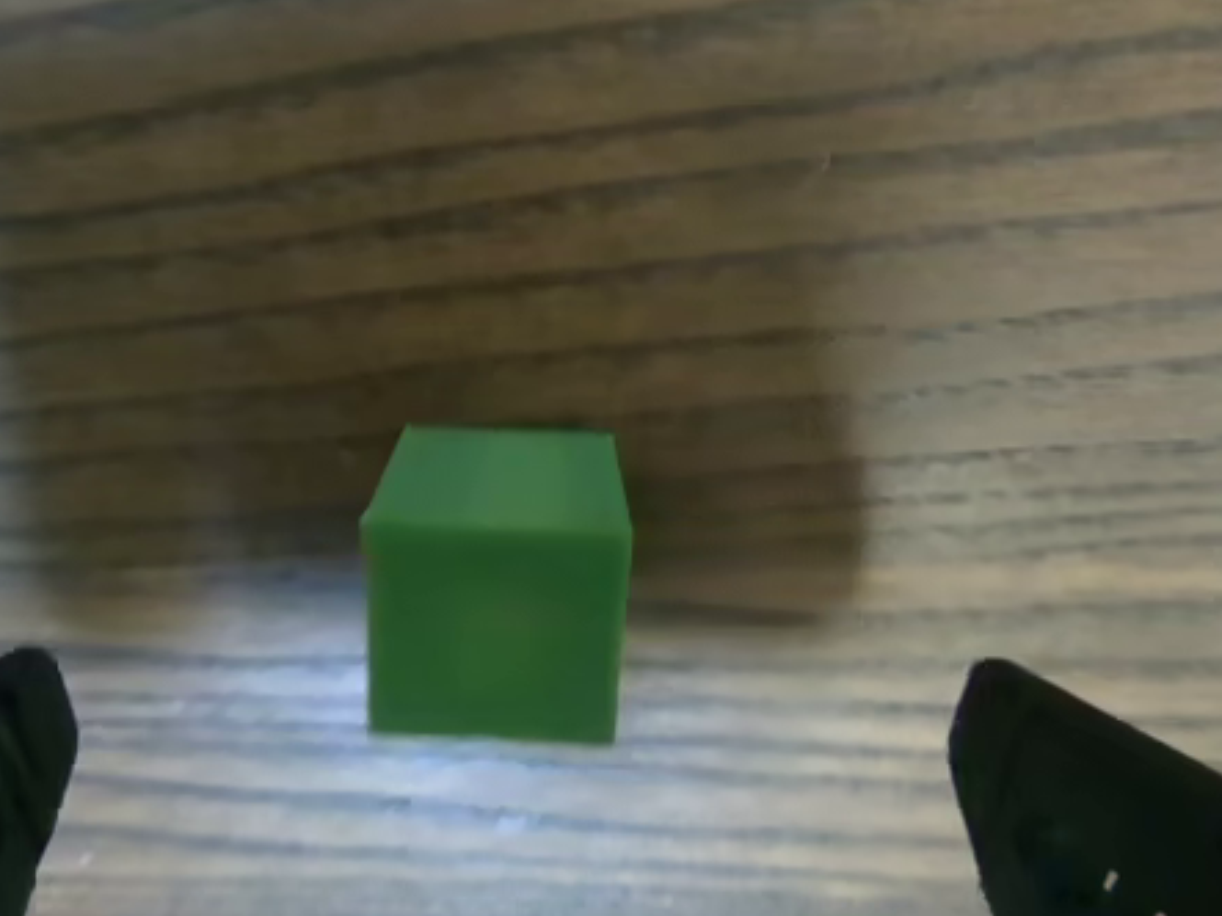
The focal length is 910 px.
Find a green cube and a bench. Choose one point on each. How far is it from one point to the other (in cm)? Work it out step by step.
Green cube: at (497, 583), depth ≈ 8.9 cm
Bench: at (1052, 255), depth ≈ 10.4 cm
Offset across the image ≈ 7.4 cm
Depth offset = 10.4 - 8.9 = 1.5 cm
Distance = √(offset across the image² + depth offset²) = √(7.4² + 1.5²) = 7.6 cm
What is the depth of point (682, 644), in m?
0.121
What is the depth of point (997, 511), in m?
0.115
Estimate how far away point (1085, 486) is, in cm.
11.4
